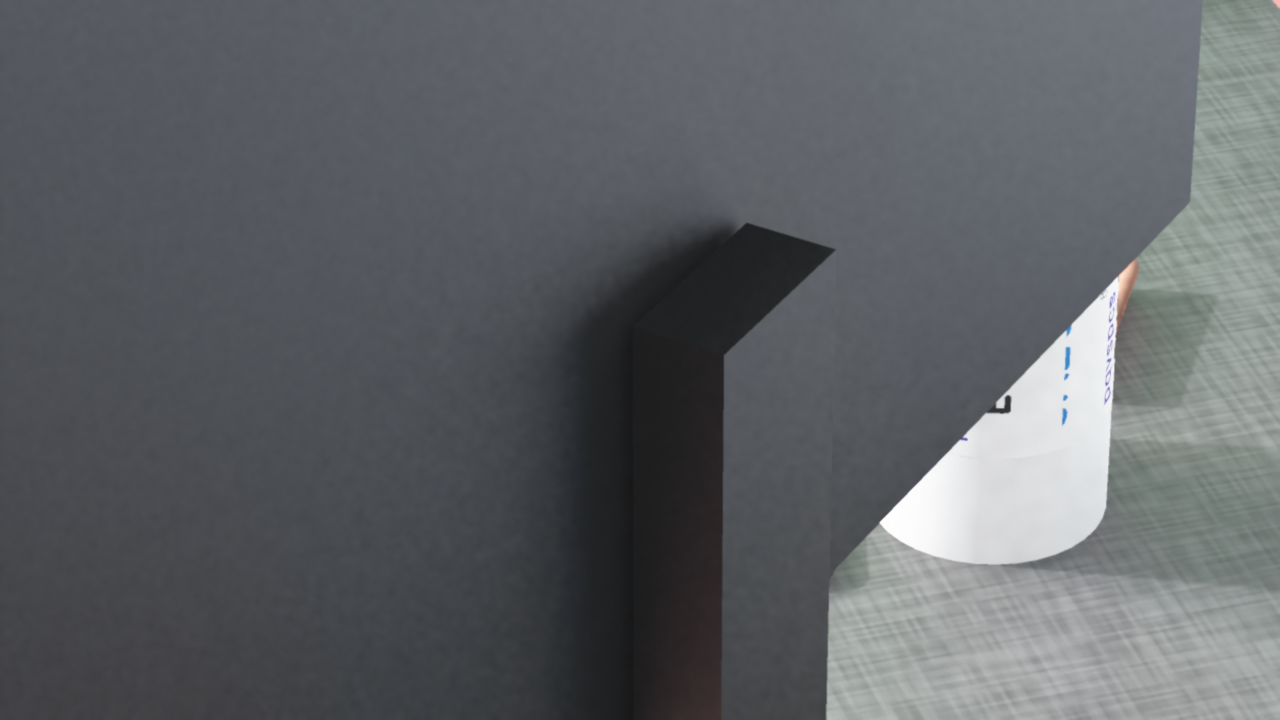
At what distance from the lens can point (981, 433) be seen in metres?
1.617

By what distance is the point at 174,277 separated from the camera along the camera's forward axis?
1051 millimetres

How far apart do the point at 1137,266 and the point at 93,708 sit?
0.760 m

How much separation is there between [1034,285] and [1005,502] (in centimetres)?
18.4

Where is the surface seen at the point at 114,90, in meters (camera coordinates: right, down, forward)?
(-0.102, -0.052, 1.011)

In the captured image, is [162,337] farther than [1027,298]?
No

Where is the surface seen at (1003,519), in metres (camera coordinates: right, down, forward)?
(0.114, 0.050, 1.634)

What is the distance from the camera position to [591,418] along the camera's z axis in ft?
4.054

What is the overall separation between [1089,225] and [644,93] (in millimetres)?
299

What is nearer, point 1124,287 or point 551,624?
point 551,624

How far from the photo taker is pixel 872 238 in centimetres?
135.1

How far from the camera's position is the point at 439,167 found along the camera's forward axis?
1.135 meters

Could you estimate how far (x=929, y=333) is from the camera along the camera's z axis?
4.600ft

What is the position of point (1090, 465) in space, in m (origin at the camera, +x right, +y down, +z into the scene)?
(0.141, 0.033, 1.641)

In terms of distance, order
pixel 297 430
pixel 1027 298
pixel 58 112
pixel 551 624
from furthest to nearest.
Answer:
pixel 1027 298 > pixel 551 624 > pixel 297 430 > pixel 58 112

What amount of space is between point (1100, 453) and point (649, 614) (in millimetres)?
393

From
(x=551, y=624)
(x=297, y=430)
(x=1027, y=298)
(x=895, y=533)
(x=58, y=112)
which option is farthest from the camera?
(x=895, y=533)

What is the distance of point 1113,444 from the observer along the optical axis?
5.579 feet

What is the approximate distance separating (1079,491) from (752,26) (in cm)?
42.2

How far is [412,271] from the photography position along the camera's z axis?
1.138 m

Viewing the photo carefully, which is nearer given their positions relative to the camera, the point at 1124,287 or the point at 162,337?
the point at 162,337

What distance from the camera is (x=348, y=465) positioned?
113.7 cm

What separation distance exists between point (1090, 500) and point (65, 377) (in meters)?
0.676
